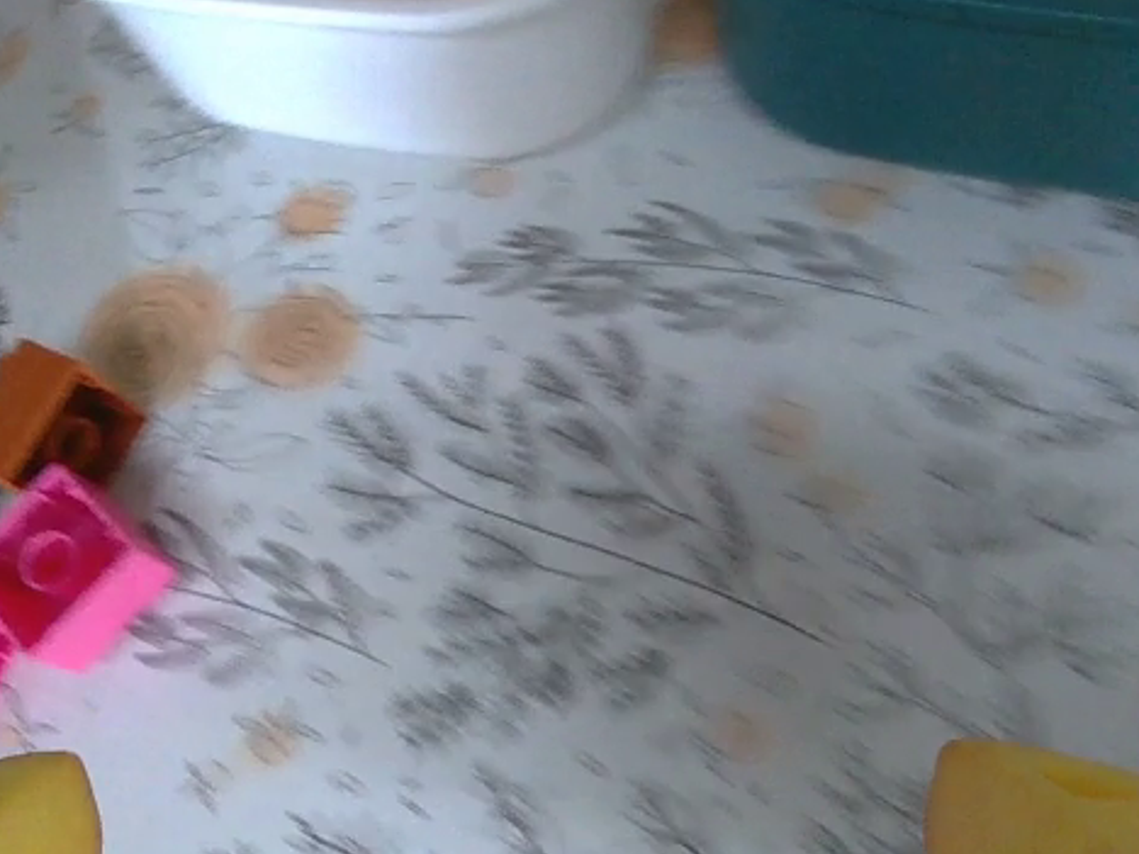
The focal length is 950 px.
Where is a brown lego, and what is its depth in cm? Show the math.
Pixel: (42, 412)
Opposite edges: (7, 486), (89, 374)
Apparent size = √((89 - 7)² + (486 - 374)²) = 139 px
Real size ≈ 3.1 cm
Distance from the camera = focal length · real size / apparent size = 950 · 3.1 / 139 = 21.2 cm
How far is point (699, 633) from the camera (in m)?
0.20
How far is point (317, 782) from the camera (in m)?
0.20
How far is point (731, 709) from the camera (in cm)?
19.0
